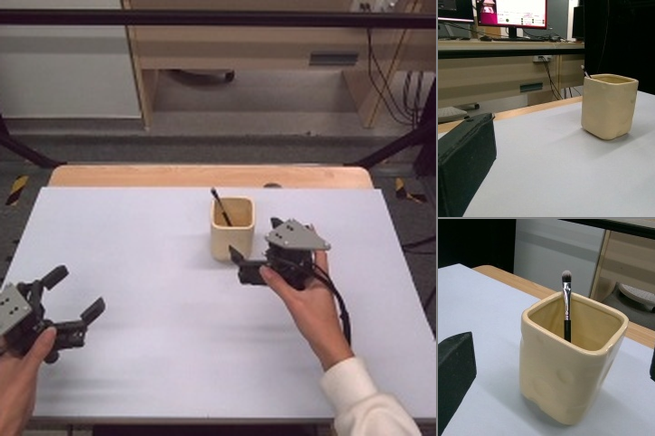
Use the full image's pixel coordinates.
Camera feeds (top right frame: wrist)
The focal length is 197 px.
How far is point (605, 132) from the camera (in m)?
0.357
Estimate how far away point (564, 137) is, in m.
0.378
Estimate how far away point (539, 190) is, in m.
0.246
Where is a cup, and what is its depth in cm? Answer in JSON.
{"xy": [608, 106], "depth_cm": 33.7}
